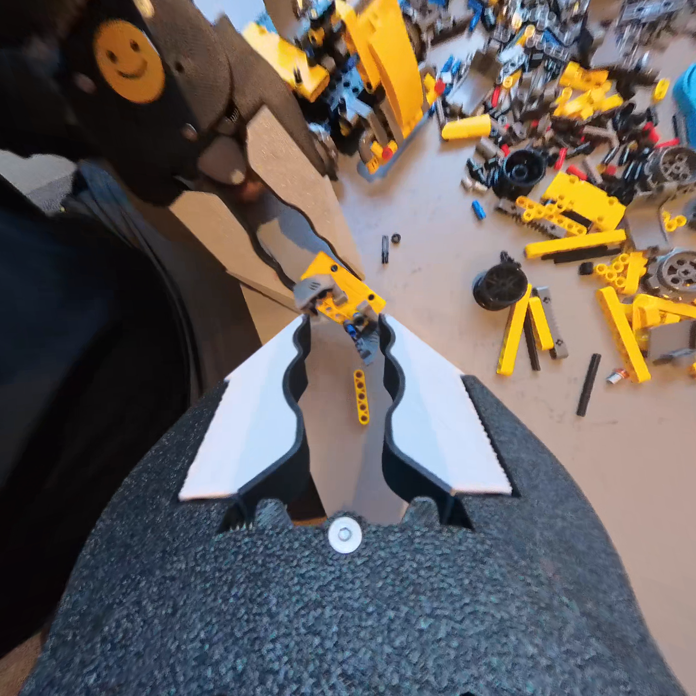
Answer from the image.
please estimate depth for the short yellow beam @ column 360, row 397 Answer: 8.7 inches
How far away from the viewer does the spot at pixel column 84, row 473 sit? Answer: 9.0 inches
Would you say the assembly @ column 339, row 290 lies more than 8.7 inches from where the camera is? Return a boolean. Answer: false
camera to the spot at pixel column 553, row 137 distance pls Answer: 9.1 inches
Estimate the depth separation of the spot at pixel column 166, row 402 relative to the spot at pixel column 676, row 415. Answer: 3.0 inches
